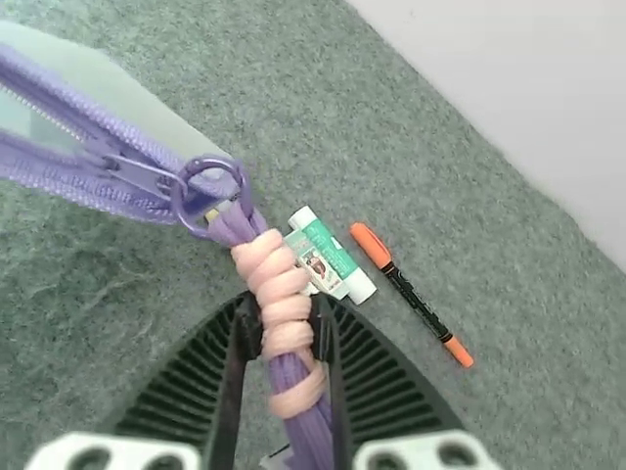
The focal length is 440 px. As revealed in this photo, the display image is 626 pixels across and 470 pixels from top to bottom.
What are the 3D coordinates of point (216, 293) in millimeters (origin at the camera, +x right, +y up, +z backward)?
(-71, -38, -293)

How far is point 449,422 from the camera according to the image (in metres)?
0.083

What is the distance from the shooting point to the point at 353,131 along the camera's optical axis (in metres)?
0.402

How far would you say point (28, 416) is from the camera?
228 millimetres

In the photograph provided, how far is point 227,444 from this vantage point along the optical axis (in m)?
0.086

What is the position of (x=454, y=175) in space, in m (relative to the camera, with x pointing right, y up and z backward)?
(0.128, 0.059, -0.434)

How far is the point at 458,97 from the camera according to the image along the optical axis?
47.1cm

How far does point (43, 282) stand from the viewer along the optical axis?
0.839 ft

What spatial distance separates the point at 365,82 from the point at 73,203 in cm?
28.5

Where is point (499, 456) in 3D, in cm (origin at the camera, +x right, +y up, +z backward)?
(13.0, -16.3, -32.7)

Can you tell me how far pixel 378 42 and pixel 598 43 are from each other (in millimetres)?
204

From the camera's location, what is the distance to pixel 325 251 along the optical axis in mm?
318

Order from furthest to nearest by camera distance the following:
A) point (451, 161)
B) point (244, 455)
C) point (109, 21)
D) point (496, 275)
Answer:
point (451, 161), point (496, 275), point (109, 21), point (244, 455)

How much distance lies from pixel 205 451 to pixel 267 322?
1.85 inches

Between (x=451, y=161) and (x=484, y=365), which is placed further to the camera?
(x=451, y=161)

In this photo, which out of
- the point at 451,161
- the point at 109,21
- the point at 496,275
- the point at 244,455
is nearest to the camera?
the point at 244,455

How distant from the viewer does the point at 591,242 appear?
0.479 m

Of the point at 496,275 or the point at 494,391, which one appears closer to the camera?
the point at 494,391

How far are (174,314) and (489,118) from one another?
1.216ft

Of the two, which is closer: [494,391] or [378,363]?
[378,363]

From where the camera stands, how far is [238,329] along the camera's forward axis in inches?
4.41

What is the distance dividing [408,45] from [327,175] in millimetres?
201

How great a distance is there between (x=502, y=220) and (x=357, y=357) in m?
0.376
